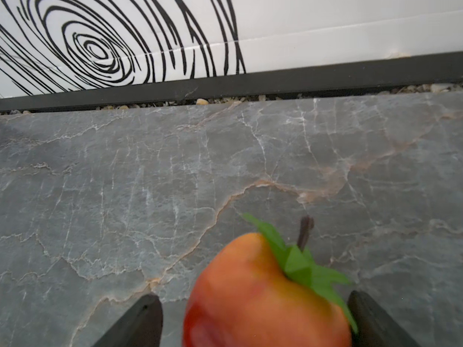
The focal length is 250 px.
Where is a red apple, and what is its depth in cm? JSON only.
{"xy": [264, 327], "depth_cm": 7.4}
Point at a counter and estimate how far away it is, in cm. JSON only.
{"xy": [253, 157], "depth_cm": 15.5}
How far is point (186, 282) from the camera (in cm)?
13.7
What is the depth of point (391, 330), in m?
0.07
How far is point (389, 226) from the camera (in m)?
0.12
